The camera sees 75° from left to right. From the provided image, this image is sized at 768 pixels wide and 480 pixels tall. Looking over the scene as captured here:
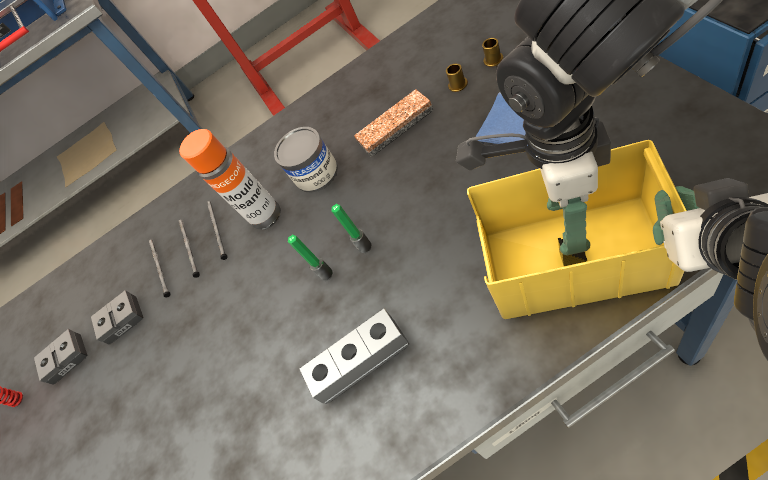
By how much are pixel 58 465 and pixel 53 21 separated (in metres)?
1.695

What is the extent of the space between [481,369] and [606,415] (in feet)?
2.882

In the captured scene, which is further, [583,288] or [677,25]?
[677,25]

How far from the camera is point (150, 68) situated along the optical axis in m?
2.736

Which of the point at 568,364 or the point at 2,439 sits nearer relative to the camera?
the point at 568,364

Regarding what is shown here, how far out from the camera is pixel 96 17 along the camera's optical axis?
182.7 centimetres

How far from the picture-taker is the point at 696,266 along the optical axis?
0.452m

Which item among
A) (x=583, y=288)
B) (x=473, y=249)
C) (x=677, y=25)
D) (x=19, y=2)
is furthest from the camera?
(x=19, y=2)

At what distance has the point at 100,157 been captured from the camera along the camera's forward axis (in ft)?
8.083

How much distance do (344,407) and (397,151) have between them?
465 mm

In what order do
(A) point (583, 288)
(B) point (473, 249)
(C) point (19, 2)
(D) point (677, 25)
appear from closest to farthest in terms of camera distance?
(A) point (583, 288) < (B) point (473, 249) < (D) point (677, 25) < (C) point (19, 2)

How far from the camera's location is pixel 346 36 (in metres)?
2.647

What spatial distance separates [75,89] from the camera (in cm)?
262.6

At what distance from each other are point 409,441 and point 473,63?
2.308 ft

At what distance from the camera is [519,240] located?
750 millimetres

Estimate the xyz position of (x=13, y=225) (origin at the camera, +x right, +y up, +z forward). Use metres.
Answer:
(-1.792, 0.070, 2.425)

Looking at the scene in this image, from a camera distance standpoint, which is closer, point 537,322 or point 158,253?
point 537,322

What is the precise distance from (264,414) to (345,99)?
64.3 centimetres

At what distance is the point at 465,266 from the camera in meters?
0.763

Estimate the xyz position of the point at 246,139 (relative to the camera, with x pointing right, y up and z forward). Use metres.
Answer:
(-0.303, 0.221, 1.103)

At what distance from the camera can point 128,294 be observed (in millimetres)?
949

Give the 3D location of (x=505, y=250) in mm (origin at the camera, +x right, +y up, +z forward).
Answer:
(182, -16, 750)

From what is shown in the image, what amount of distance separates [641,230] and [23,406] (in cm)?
109.9
